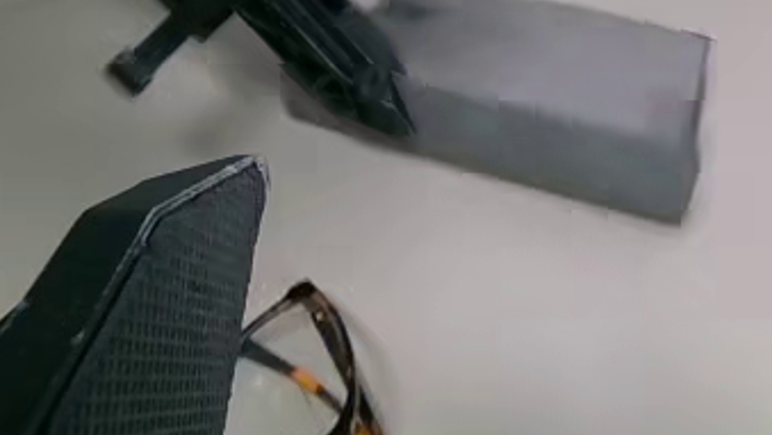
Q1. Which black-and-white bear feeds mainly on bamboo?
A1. The giant panda

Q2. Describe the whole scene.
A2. A long grey box and a pair of brown and black glasses lie on a pale, plain surface. Black gripper parts reach in from the left and the top, one with a ridged face and the other overlapping the box. The picture is slightly blurry.

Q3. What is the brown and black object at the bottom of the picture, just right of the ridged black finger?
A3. A pair of glasses

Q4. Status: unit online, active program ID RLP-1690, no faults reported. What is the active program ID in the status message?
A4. RLP-1690

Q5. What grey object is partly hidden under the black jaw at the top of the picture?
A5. Box

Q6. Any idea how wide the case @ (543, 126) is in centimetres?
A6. 10.9 centimetres wide.

